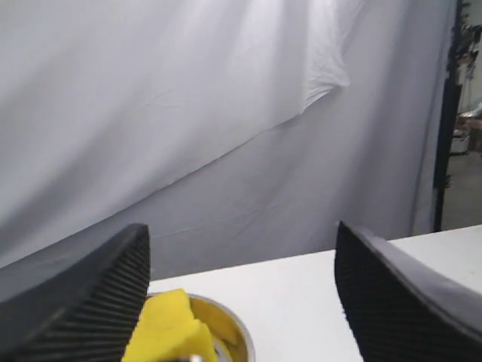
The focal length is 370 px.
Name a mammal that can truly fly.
A bat is a mammal that can truly fly.
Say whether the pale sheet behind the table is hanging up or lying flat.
hanging up
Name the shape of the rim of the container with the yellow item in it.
round
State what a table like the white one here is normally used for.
putting things on
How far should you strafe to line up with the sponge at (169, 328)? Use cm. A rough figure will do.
left: 8
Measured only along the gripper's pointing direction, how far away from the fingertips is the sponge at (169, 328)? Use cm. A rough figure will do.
21
